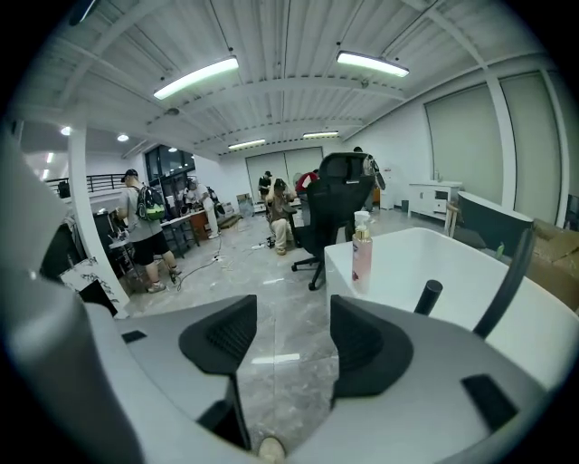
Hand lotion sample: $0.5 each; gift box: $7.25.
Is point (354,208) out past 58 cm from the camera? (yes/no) yes
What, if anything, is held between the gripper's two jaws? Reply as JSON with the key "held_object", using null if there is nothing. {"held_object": null}
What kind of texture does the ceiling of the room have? The ceiling has a ridged, corrugated texture.
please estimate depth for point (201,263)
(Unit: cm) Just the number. 203
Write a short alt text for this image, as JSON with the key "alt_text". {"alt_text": "Wide-angle view past a gripper's open jaws into a bright workshop-like room with several people and a white table"}
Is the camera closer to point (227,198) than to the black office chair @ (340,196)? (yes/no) no
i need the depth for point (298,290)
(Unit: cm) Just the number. 123
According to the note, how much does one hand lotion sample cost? $0.5 each
